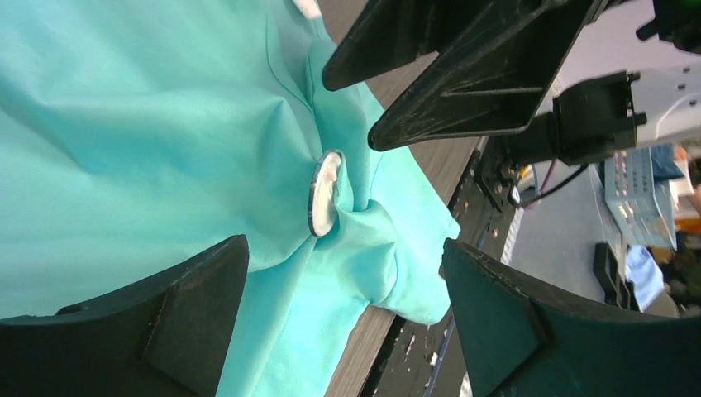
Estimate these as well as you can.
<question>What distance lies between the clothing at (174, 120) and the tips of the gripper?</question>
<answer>10.0 centimetres</answer>
